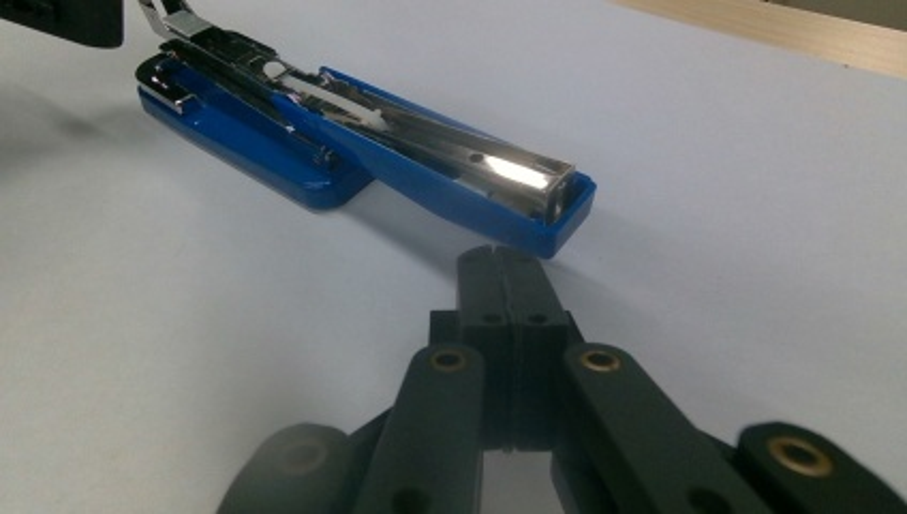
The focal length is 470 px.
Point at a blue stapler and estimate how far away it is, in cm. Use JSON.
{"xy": [313, 131], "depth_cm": 16.2}
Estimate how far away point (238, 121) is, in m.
0.189
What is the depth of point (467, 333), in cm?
7.6
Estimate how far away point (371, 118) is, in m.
0.151
